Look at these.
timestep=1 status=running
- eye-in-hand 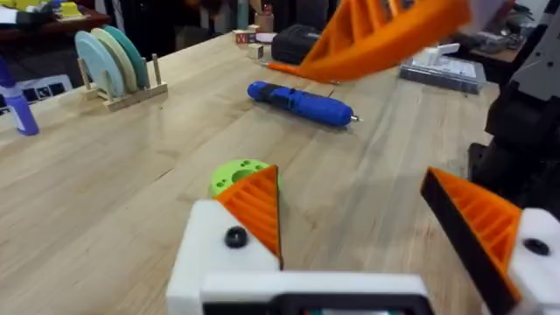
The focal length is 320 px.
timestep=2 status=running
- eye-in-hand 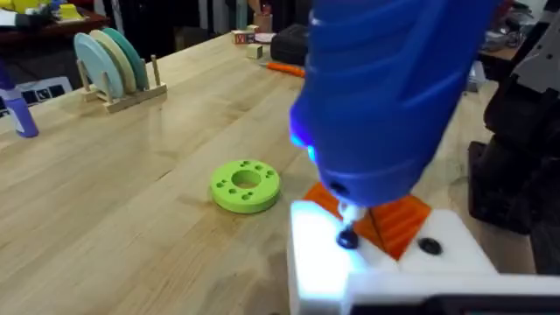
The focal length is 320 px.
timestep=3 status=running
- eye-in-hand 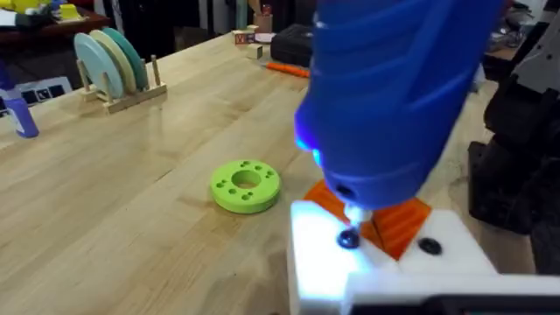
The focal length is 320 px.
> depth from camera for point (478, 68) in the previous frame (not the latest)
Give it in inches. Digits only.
31.9
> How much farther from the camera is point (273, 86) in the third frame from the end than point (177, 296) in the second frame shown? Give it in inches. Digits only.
12.2
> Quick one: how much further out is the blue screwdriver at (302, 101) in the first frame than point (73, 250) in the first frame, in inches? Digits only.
9.6
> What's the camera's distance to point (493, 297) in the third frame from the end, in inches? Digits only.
5.5
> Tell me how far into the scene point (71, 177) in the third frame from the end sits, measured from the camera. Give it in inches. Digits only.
16.3
